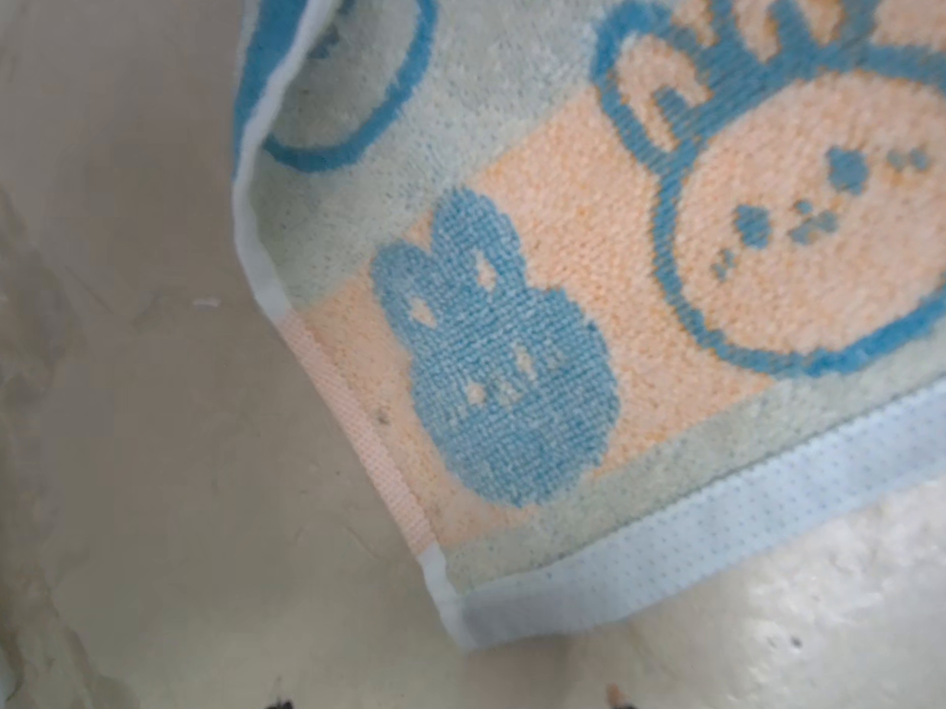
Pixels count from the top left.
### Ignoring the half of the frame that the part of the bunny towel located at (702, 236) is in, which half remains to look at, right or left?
Left.

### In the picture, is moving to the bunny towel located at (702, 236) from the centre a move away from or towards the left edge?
Away from.

